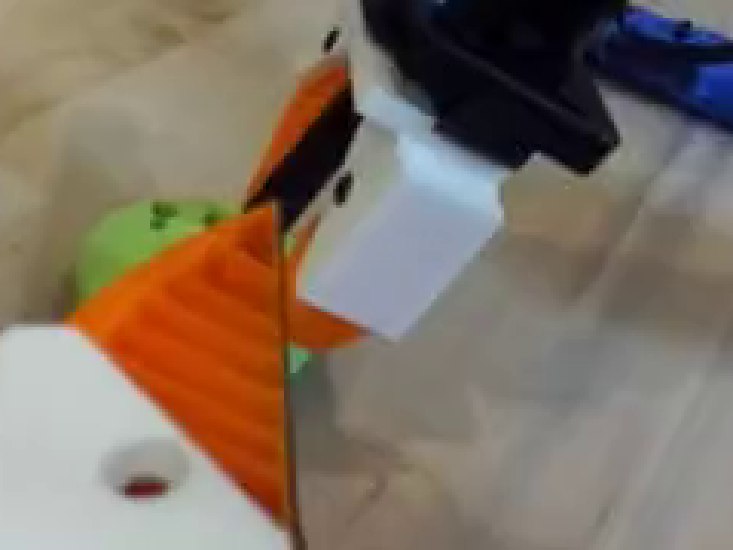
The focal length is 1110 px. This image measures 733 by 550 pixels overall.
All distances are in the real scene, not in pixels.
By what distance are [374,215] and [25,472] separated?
0.20 m

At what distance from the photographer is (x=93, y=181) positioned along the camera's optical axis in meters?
0.44

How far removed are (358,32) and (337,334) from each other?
8.8cm

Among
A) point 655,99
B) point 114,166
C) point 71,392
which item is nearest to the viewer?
point 71,392

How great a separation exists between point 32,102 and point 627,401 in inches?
10.86

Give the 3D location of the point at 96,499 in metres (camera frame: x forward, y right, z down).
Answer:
(0.101, -0.025, 0.020)

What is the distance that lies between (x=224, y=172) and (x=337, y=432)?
14.3 centimetres

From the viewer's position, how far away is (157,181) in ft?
1.49

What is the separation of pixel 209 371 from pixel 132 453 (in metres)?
0.02

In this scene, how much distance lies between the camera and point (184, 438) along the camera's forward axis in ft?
0.36

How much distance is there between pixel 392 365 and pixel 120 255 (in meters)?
0.10

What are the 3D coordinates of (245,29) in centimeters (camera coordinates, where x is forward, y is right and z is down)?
(57.1, -6.3, -12.9)

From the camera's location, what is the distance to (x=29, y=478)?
0.339 ft

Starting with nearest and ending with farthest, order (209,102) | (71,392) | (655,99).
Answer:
(71,392) < (209,102) < (655,99)

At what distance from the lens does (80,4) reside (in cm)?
54.9

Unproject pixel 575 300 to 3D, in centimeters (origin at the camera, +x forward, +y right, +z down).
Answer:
(46.6, 8.5, 1.0)

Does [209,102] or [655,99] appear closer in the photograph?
[209,102]

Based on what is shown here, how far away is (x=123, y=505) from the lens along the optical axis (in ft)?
0.33

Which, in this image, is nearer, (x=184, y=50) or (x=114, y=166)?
(x=114, y=166)

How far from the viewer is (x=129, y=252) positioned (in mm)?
386

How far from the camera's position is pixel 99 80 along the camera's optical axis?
0.50 metres

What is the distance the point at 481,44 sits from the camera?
0.28 metres

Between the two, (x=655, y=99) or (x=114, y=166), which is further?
(x=655, y=99)
